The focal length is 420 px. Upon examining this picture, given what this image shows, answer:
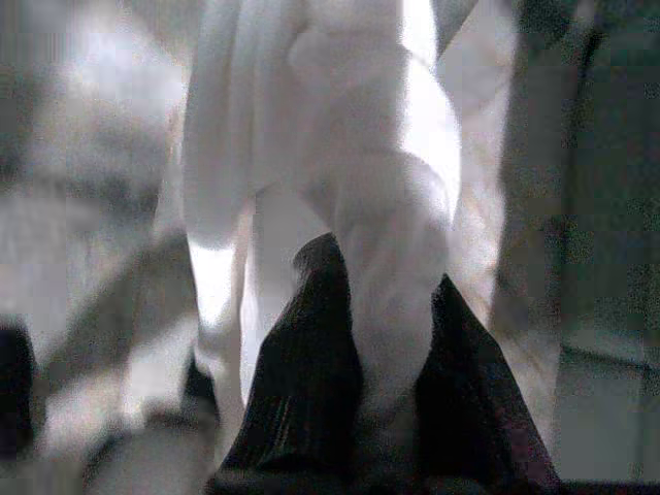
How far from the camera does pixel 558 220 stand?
2.556ft

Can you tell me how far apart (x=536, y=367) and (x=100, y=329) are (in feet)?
2.342

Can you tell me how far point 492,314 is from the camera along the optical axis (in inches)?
28.83

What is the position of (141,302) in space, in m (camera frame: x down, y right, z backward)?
(0.085, -0.274, -0.597)

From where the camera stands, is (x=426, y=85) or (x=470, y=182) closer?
(x=426, y=85)

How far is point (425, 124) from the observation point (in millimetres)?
67

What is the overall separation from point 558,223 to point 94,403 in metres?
0.823

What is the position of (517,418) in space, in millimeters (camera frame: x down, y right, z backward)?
(24, 25, -56)

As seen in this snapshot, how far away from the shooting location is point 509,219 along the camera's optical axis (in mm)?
751

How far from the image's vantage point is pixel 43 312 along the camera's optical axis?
57.6cm

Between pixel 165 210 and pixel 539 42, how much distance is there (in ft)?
2.517

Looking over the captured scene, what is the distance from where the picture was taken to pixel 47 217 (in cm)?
58.9

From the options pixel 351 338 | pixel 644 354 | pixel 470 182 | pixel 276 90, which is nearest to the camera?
pixel 351 338

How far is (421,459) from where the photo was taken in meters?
0.058

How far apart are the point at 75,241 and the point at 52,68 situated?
26.4cm

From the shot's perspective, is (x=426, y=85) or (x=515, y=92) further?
(x=515, y=92)

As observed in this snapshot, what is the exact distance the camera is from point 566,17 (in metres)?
0.838

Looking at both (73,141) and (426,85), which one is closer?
(426,85)

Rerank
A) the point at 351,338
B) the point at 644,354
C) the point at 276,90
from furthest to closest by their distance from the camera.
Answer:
the point at 644,354, the point at 276,90, the point at 351,338

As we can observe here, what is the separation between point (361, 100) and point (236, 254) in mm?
88

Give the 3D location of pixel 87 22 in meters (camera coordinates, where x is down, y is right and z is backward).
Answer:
(-0.337, -0.374, -0.632)

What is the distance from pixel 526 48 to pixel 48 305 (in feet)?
3.052

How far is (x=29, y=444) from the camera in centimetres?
55.7
